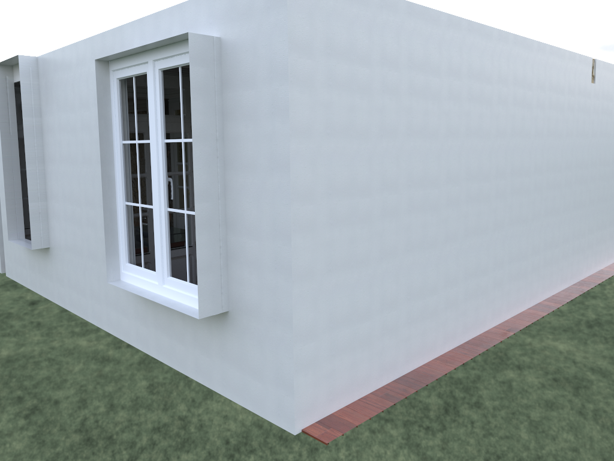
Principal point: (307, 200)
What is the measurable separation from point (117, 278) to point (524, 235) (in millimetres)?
4297

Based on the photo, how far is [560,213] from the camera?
6.60 metres

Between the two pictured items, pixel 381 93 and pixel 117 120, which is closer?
pixel 381 93

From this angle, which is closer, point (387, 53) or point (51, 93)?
point (387, 53)

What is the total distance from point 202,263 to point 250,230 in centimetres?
43

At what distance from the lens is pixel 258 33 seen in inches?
136

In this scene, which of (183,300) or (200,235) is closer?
(200,235)

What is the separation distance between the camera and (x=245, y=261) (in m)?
3.76

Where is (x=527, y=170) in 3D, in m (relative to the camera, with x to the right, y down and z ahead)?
(2.42, -0.33, 5.84)

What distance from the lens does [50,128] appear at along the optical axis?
6.25 m

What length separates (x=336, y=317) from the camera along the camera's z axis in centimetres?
376

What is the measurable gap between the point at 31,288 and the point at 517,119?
21.4ft

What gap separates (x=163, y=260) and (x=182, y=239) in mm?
1922

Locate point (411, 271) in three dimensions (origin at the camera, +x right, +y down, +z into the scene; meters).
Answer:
(0.86, 0.58, 4.38)

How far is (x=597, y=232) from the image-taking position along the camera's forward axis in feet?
25.2

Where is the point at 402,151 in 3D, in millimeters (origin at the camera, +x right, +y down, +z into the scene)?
(753, -387, 4181)

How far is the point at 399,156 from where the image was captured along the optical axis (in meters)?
4.16

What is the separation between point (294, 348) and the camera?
348 centimetres

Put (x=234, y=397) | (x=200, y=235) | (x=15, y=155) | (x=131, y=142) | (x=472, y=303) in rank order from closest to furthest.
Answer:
1. (x=200, y=235)
2. (x=234, y=397)
3. (x=131, y=142)
4. (x=472, y=303)
5. (x=15, y=155)

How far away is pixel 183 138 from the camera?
403 centimetres

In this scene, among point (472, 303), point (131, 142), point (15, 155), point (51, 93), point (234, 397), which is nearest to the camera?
point (234, 397)

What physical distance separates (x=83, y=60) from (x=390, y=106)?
3324 mm

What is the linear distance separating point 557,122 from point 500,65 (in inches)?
63.4
